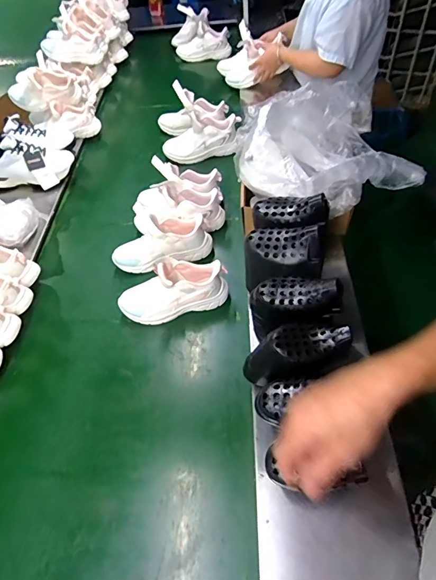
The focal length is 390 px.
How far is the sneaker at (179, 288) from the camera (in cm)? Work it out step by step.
Edges: (117, 303), (227, 272)
Real span across the line of sight ≈ 26.3 cm
Span in pixels = √((227 − 117)² + (303 − 272)²) = 114 px
Depth = focal length × real span ÷ span in pixels = 390 × 26.3 ÷ 114 = 90.0 cm
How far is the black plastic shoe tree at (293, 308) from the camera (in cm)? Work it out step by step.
Edges: (251, 316), (340, 283)
Real span across the line of sight ≈ 17.0 cm
Span in pixels = √((340 − 251)² + (316 − 283)²) = 95 px
Depth = focal length × real span ÷ span in pixels = 390 × 17.0 ÷ 95 = 69.8 cm
